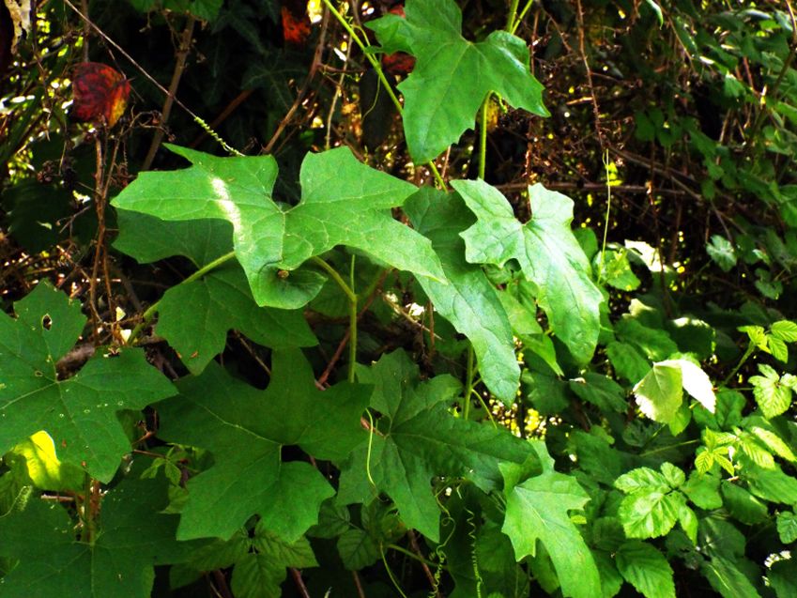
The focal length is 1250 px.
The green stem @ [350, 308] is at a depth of 55.1 cm.
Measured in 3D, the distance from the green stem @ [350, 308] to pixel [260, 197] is 9.4 cm.
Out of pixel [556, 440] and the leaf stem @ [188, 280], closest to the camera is the leaf stem @ [188, 280].
